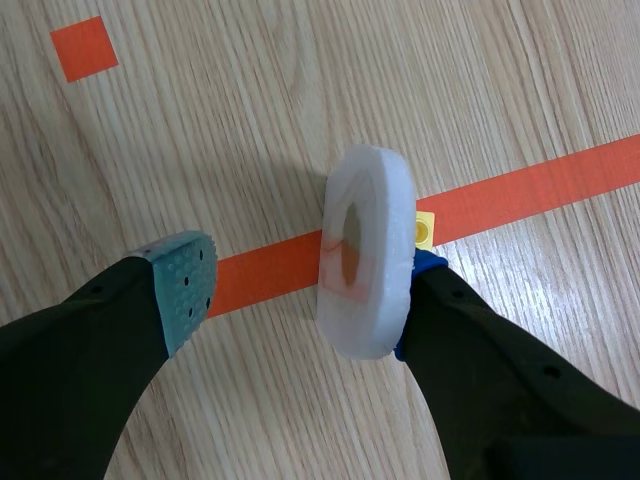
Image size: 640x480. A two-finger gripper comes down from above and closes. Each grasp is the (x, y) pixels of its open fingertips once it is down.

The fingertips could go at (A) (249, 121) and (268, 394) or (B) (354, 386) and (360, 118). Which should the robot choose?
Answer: B

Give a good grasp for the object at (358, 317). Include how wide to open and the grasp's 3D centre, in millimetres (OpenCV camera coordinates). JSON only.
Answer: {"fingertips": [[304, 248], [417, 258]], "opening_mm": 35, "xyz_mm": [11, 5, 120]}

